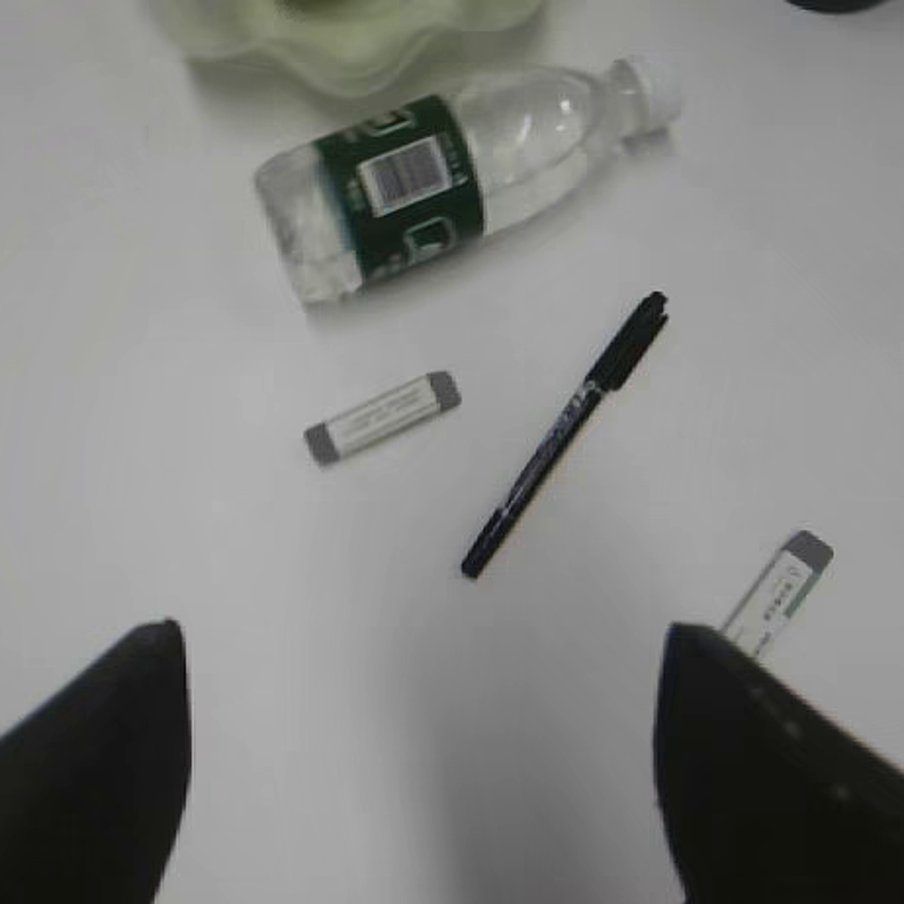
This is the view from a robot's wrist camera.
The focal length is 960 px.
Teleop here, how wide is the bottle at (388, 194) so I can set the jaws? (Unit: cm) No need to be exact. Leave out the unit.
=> 6
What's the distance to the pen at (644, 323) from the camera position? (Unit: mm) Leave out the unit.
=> 396
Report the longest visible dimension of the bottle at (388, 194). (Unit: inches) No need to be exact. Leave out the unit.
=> 7
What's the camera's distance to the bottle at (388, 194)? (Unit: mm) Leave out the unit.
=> 362
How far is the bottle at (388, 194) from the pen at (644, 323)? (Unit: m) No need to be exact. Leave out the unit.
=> 0.12
